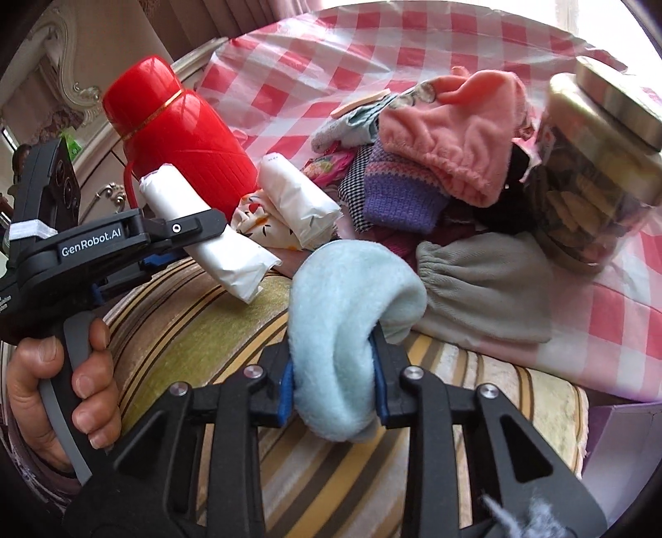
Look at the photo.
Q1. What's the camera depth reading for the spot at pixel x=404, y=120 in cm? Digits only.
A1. 17.1

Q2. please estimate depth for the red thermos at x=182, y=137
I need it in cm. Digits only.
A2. 18.7

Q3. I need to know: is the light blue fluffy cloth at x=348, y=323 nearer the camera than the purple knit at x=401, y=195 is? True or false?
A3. true

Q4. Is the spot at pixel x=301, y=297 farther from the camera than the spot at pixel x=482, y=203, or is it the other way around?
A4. spot at pixel x=482, y=203

